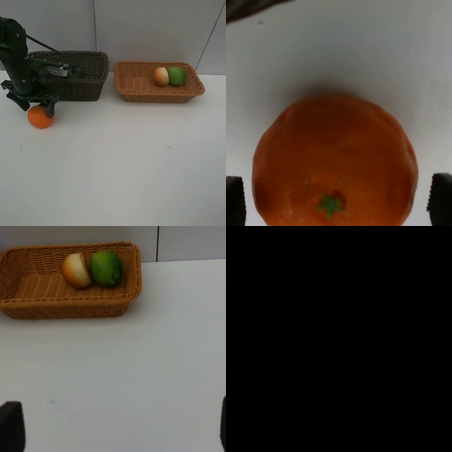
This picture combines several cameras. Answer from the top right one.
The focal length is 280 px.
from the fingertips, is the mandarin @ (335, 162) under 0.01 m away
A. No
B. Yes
A
